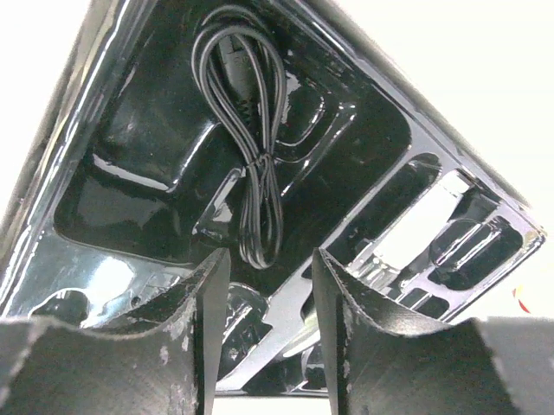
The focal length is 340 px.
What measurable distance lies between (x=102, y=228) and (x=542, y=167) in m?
0.295

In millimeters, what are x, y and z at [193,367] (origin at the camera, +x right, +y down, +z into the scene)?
(-19, 37, 77)

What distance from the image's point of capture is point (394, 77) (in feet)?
0.375

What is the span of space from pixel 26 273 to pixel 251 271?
0.089m

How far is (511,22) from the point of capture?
0.167 meters

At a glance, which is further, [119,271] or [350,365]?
[119,271]

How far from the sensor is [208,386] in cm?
9.5

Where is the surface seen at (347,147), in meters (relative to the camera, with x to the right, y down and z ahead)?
(0.032, -0.027, 0.148)

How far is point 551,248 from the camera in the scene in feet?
0.687

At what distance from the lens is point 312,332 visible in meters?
0.200

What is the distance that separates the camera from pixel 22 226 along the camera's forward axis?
0.338 feet

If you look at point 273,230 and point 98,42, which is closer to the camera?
point 98,42

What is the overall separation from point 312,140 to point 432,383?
0.124 meters

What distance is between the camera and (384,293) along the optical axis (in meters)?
0.196

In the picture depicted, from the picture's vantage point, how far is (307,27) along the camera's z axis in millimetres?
101

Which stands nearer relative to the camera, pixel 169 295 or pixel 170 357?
pixel 170 357

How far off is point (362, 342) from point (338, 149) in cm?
10.1
